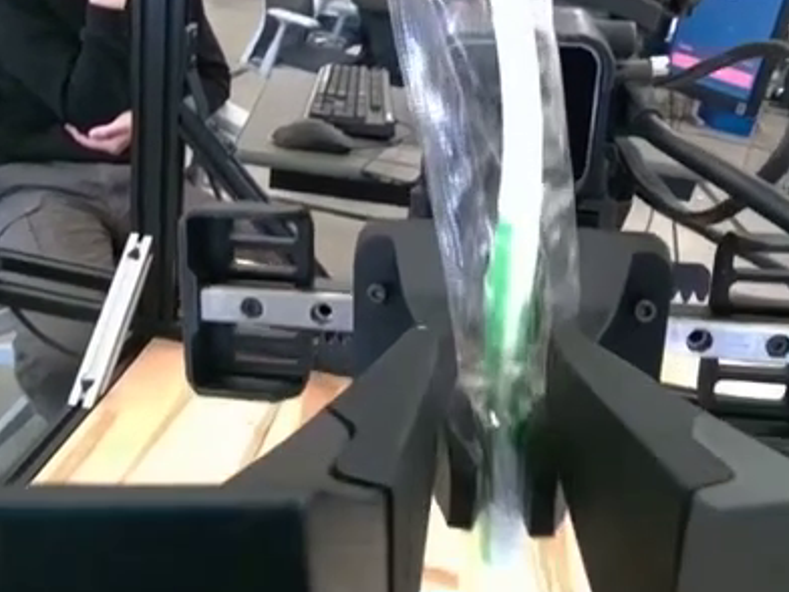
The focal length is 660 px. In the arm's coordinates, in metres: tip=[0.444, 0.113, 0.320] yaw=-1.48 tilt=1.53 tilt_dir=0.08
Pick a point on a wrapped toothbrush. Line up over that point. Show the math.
Wrapped toothbrush: pixel (494, 280)
Where the gripper would land: (494, 353)
Offset right in the picture ≈ -0.004 m
Offset up in the picture ≈ -0.006 m (measured parallel to the ground, though from here the point appears above the landing spot)
Picture right, in the arm's axes = (cos(yaw), sin(yaw)) = (cos(-1.48), sin(-1.48)) = (0.091, -0.996)
Picture up, in the arm's axes = (-sin(yaw), cos(yaw)) = (0.996, 0.091)
Move = offset right · picture right + offset up · picture up = -0.004 · (0.091, -0.996) + (-0.006) · (0.996, 0.091) = (-0.006, 0.003) m
New position = tip + move = (0.444, 0.113) + (-0.006, 0.003) = (0.438, 0.116) m
Distance to move = √((-0.006)² + 0.003²) = 0.007 m
Lined up already (within 0.02 m)? 0.007 < 0.02, so yes
